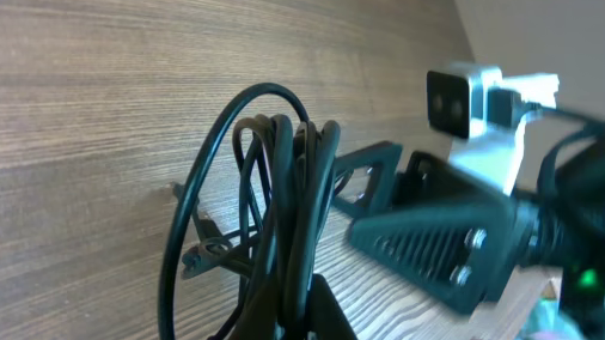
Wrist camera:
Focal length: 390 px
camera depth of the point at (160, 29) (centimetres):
33
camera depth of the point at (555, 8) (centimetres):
76
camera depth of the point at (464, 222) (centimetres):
19
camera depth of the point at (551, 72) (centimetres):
79
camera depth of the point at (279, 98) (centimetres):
41
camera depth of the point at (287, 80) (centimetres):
42
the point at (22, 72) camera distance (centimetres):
25
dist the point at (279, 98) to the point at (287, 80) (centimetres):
3
